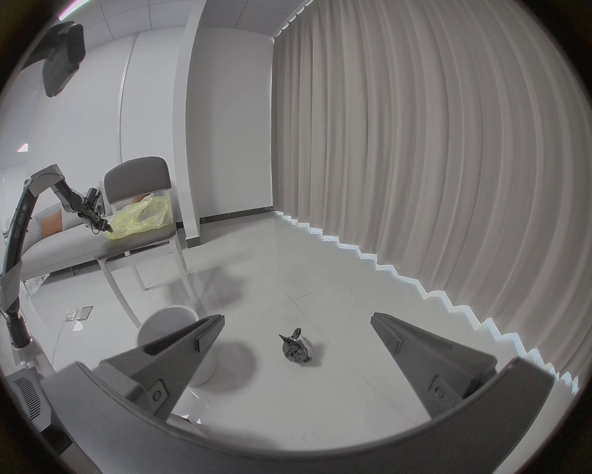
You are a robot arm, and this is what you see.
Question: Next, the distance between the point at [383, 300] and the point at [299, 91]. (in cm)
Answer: 205.1 centimeters

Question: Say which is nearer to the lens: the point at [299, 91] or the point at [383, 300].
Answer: the point at [383, 300]

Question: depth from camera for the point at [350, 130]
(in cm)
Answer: 103.8 centimeters

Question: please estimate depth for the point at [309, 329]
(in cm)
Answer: 66.0 centimeters

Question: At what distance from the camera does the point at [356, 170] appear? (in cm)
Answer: 113.2 centimeters

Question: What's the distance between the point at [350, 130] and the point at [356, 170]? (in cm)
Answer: 31.2 centimeters

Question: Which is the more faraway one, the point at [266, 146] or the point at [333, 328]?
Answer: the point at [266, 146]

